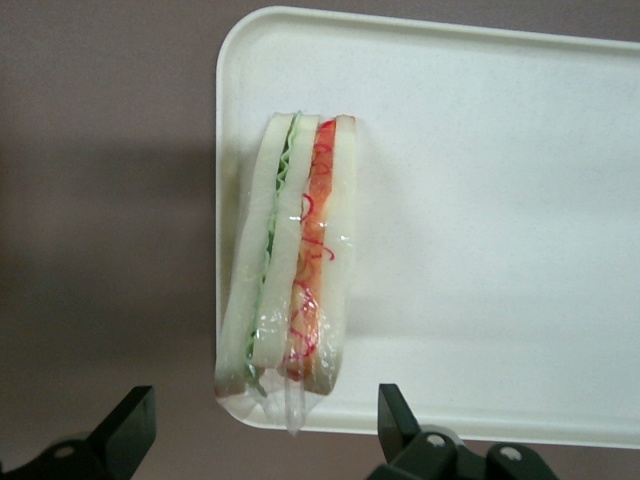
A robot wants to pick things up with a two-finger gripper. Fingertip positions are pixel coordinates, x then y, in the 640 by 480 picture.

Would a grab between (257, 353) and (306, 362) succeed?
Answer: No

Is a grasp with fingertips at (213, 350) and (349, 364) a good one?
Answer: Yes

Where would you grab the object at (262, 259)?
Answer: [[190, 295], [383, 325]]

